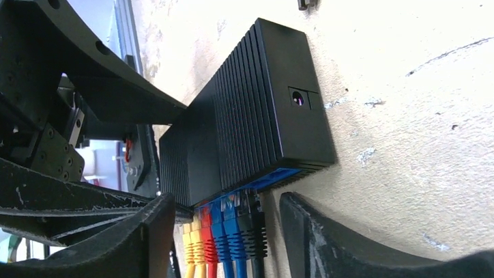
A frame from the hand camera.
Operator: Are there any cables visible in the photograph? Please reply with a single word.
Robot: Yes
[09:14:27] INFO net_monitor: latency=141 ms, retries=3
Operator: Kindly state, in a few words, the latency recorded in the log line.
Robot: 141 ms
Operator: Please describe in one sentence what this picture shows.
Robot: A black, ribbed electronic device with yellow, red, blue and black cables connected to it rests on a pale, marked surface, with the dark fingers of a gripper in the foreground.
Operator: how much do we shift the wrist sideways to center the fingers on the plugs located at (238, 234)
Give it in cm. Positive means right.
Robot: 0.5
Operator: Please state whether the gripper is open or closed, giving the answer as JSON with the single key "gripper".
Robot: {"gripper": "open"}
